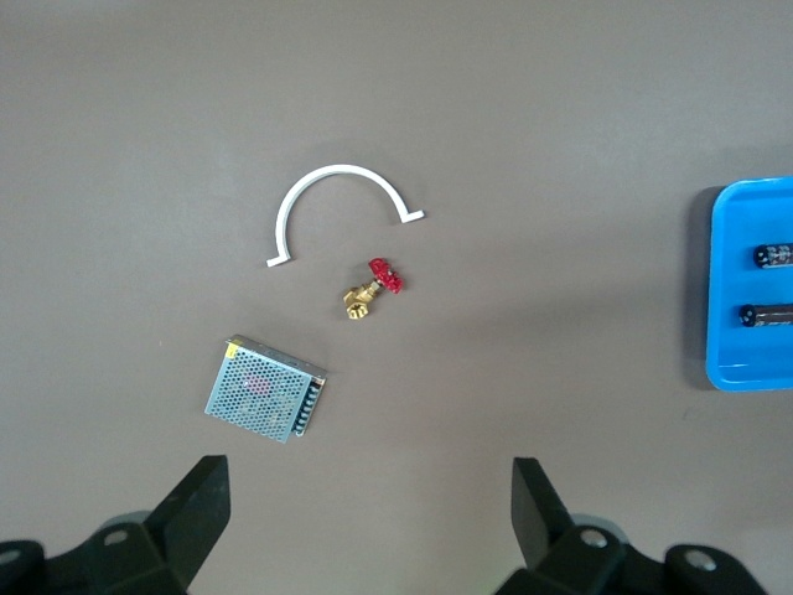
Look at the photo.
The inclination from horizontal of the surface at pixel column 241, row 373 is 5°.
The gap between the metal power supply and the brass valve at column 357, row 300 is 0.08m.
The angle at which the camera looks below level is 81°.
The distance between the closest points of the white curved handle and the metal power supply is 0.09m.
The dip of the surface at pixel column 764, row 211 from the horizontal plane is 0°.
